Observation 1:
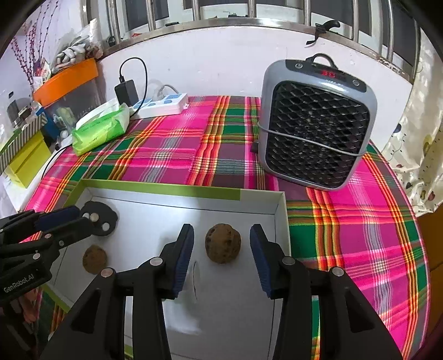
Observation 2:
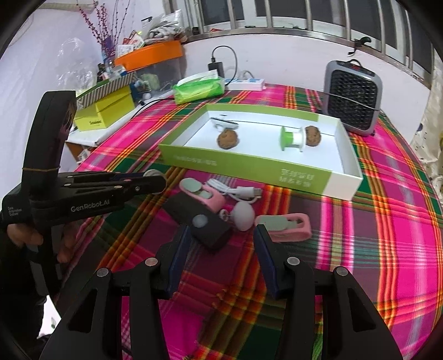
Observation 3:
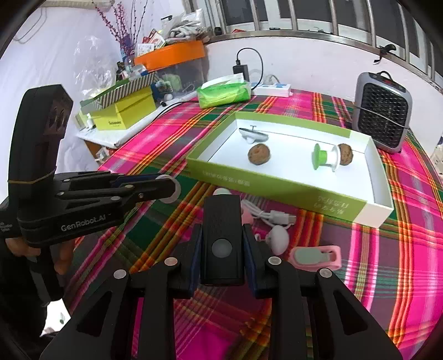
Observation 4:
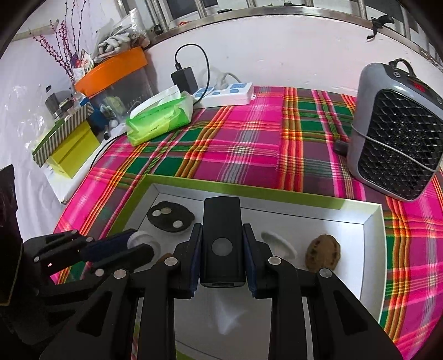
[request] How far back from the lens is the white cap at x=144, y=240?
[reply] Its depth is about 127 millimeters.
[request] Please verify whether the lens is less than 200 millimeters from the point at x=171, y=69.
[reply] Nope
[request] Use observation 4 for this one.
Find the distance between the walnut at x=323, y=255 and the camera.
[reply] The depth is 96 millimeters.
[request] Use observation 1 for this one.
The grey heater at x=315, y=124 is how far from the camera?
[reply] I'd estimate 125 millimeters.
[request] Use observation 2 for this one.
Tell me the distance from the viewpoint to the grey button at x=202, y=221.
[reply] The depth is 136 millimeters.
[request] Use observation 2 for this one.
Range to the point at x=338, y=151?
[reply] It's 205 millimeters away.
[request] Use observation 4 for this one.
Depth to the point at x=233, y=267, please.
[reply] Close to 93 millimeters.
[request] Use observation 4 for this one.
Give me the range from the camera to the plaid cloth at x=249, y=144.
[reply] Maybe 225 millimeters.
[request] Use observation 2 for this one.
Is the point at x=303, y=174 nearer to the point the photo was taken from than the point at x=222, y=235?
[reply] Nope
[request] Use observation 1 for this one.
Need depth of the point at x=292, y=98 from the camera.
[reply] Looks like 121 millimeters.
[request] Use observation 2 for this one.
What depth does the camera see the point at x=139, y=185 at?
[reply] Maybe 156 millimeters.
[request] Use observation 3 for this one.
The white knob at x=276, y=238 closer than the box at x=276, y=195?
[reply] Yep
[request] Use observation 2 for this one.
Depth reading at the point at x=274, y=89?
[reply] Roughly 450 millimeters from the viewpoint.
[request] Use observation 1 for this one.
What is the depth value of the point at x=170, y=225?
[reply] About 159 millimeters from the camera.
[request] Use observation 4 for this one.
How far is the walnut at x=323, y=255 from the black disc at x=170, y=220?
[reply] I get 134 millimeters.
